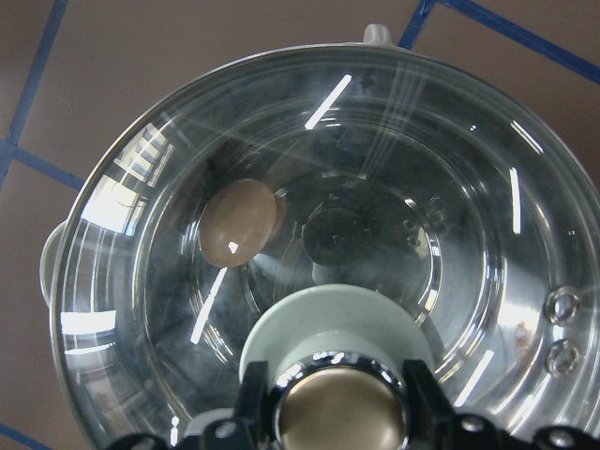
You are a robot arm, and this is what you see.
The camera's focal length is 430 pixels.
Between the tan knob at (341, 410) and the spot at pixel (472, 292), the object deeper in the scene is the spot at pixel (472, 292).
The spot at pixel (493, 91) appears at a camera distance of 6.9 in.
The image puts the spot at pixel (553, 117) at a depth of 12.0 in.
